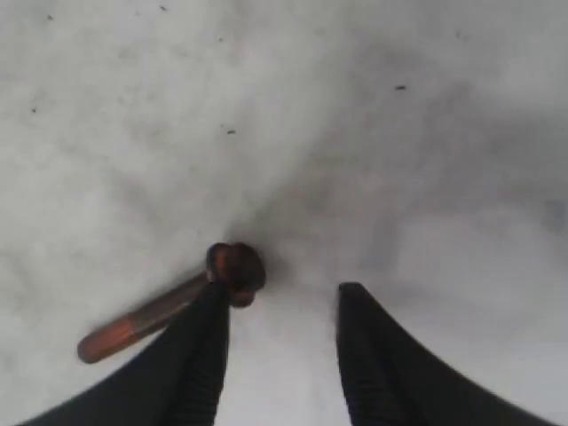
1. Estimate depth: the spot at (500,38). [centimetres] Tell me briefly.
From the lens, the spot at (500,38) is about 11.4 centimetres away.
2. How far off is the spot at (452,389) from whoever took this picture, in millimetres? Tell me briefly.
The spot at (452,389) appears at a camera distance of 70 millimetres.
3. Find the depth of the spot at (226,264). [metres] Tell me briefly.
In this image, the depth of the spot at (226,264) is roughly 0.125 metres.
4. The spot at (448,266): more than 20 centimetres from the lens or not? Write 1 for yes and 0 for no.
0
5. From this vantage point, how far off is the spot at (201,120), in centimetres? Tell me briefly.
The spot at (201,120) appears at a camera distance of 13.4 centimetres.
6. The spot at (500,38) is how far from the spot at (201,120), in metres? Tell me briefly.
The Euclidean distance from the spot at (201,120) to the spot at (500,38) measures 0.086 metres.
